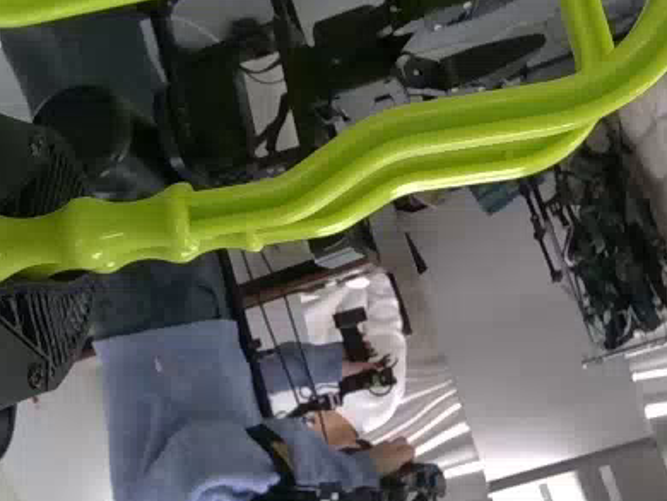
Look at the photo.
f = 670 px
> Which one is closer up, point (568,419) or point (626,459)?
Point (626,459)
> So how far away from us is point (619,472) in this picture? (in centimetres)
350 centimeters
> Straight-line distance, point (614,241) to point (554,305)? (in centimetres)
181 centimeters
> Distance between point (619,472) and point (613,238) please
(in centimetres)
135 centimeters
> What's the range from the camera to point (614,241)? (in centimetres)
300 centimeters
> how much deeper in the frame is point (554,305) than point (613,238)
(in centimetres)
174 centimeters
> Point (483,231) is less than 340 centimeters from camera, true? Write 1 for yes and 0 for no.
0
